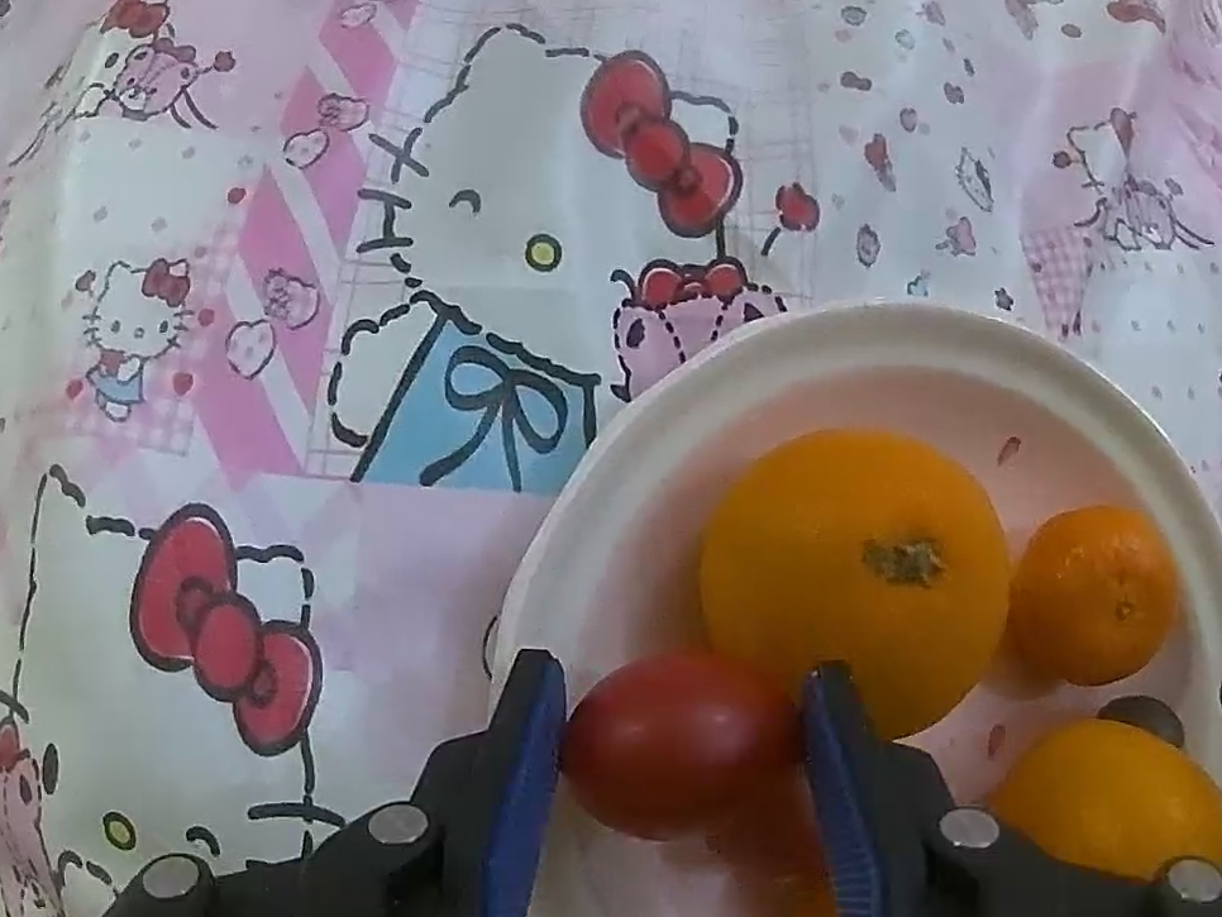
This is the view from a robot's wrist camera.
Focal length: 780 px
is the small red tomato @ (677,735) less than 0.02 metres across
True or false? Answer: false
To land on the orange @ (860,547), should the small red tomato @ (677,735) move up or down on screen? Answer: up
